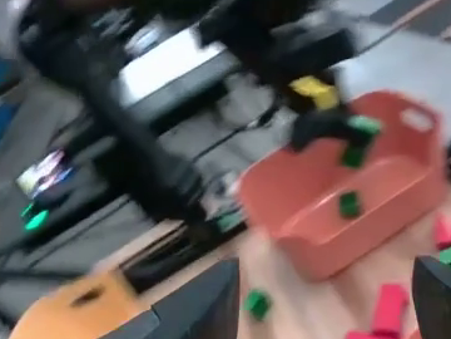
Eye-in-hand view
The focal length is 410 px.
For alignment with the red cylinder located at x=392, y=303, would you move the gripper left or right? right
How far ahead along the tool axis is the red cylinder located at x=392, y=303 from the TCP, in centimeters? Just the number. 29.3
